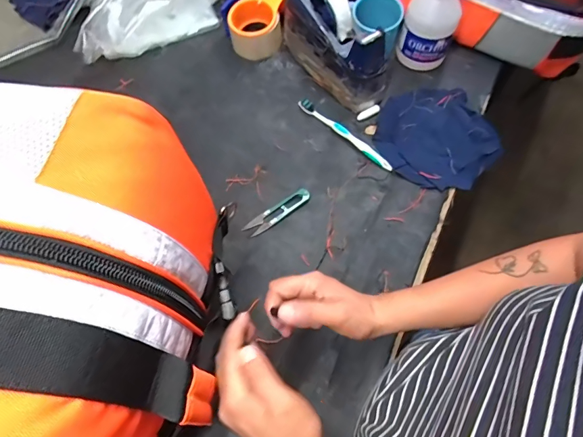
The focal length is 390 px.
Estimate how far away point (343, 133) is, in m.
0.58
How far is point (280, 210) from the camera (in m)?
0.53
